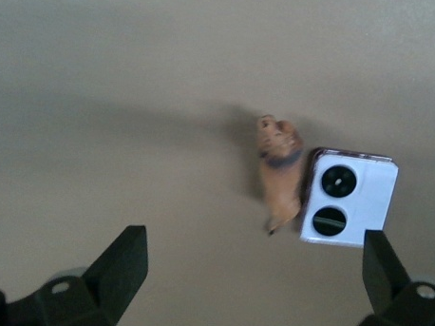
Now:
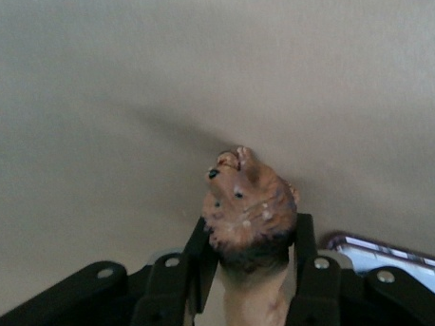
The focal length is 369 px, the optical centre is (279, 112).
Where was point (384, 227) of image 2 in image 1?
[344, 141]
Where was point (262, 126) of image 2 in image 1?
[265, 91]
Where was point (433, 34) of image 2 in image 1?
[358, 24]
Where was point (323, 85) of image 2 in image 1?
[298, 61]
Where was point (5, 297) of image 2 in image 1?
[117, 219]
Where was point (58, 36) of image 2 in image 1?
[135, 52]
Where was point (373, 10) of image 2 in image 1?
[322, 15]
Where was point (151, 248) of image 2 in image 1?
[206, 174]
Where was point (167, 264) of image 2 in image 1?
on the gripper
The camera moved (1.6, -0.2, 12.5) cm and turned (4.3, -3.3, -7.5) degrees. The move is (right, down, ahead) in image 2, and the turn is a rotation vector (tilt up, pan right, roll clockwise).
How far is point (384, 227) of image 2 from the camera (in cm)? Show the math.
In image 1: (344, 141)
Lens distortion: small
Corrected for the turn = (344, 141) rotated by (-4.3, 3.3, 7.5) degrees = (361, 179)
Parallax in y = 179 − 227 = -48 px
Pixels from centre = 179 − 112 = 67 px
Depth = (focal length × move down − pixels from centre × move ahead) / parallax = (369 × (-0.2) − 67 × 12.5) / (-48) = (-73.8 − 837.5) / (-48) = -911.3 / (-48) = 19.0 cm
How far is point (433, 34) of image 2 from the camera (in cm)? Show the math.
In image 1: (358, 24)
Lens distortion: small
Corrected for the turn = (358, 24) rotated by (-4.3, 3.3, 7.5) degrees = (388, 64)
Parallax in x = 388 − 433 = -45 px
Pixels from centre = 388 − 279 = 109 px
Depth = (focal length × move right − pixels from centre × move ahead) / parallax = (369 × 1.6 − 109 × 12.5) / (-45) = (590.4 − 1362.5) / (-45) = -772.1 / (-45) = 17.2 cm
